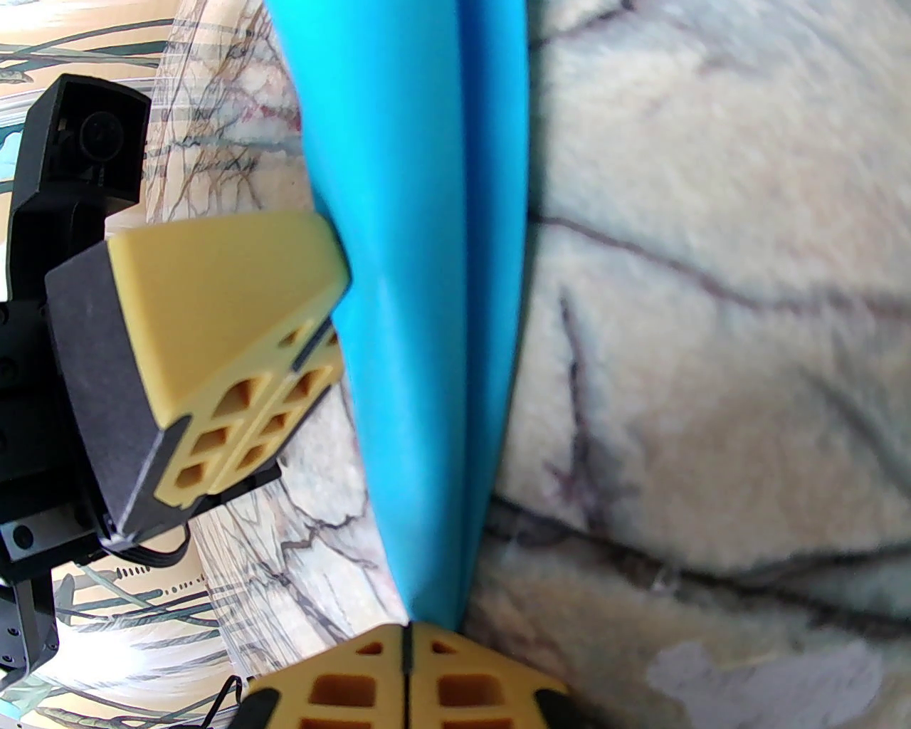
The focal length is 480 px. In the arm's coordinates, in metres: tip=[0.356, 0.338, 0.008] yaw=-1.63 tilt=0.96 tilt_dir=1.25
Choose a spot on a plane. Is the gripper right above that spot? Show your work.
Plane: at (441, 283)
Spot straight below the gripper: (423, 606)
Gap right in the image ~ 0.010 m
Gap up in the image ~ 0.065 m
Image right, in the arm's axes = (cos(yaw), sin(yaw)) = (cos(-1.63), sin(-1.63)) = (-0.059, -0.998)
Image up, in the arm's axes = (-sin(yaw), cos(yaw)) = (0.998, -0.059)
Move = gap right * image right + gap up * image up = 0.010 * (-0.059, -0.998) + 0.065 * (0.998, -0.059) = (0.064, -0.014) m
New position = tip + move = (0.356, 0.338) + (0.064, -0.014) = (0.420, 0.324) m
Length of the move = sqrt(0.064**2 + (-0.014)**2) = 0.066 m
Lined up (within 0.02 m)? 0.066 >= 0.02, so no
